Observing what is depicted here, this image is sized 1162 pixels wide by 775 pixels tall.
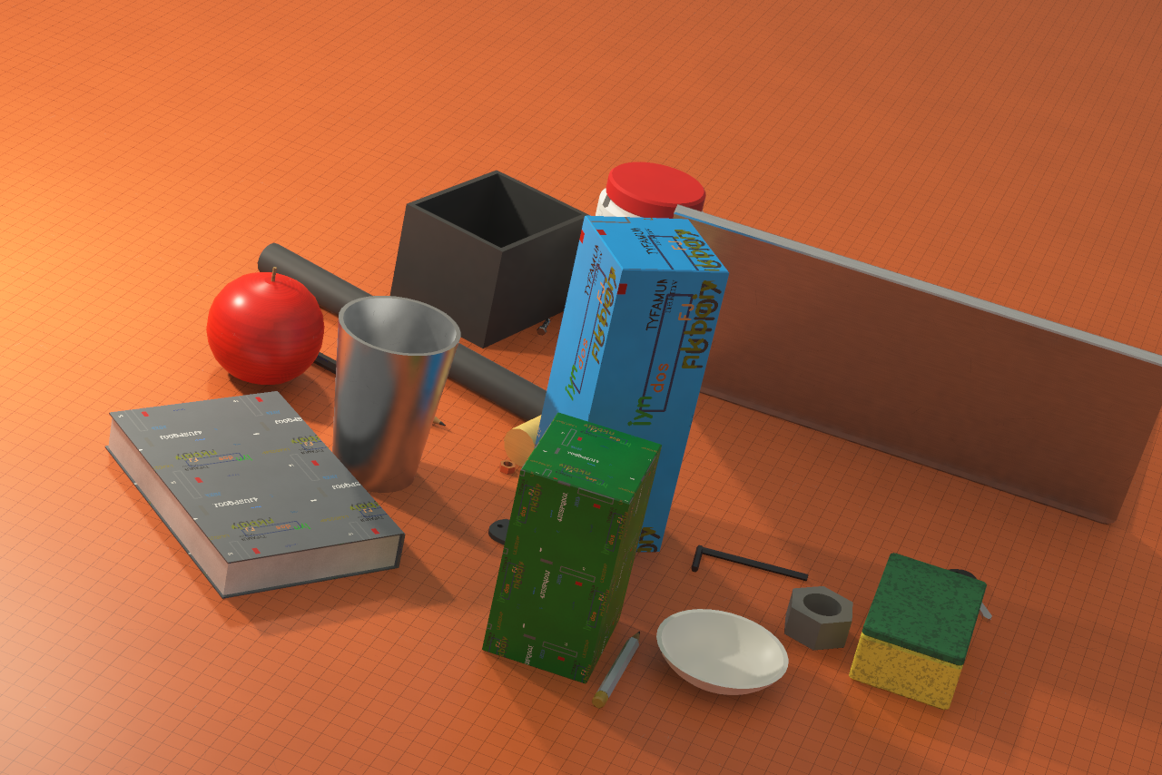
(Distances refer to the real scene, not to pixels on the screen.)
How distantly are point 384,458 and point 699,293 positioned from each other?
23.5cm

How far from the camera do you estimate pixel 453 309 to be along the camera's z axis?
1.84 m

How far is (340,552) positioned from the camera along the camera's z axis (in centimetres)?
153.6

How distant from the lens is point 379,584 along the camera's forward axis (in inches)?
60.86

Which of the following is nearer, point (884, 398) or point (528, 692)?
point (528, 692)

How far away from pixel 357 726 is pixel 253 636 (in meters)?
0.10

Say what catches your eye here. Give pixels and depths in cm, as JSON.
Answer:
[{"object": "sponge", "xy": [918, 631], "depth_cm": 154.4}, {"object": "hex key", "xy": [743, 562], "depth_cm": 164.7}]

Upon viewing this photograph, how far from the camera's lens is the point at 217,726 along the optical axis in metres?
1.39

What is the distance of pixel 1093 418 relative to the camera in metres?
1.69

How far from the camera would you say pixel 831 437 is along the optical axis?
1.82 metres

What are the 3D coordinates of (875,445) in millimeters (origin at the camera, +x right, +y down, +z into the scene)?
(211, 41, 1818)

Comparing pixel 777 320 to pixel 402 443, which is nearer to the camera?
pixel 402 443

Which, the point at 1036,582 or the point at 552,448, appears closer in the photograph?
the point at 552,448

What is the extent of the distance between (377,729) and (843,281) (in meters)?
0.46

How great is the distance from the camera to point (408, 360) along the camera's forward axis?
158.0 centimetres

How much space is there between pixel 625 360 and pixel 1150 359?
0.34m

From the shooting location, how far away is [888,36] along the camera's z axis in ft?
8.55

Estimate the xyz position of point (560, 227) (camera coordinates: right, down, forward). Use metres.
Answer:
(-0.015, -0.117, 1.857)
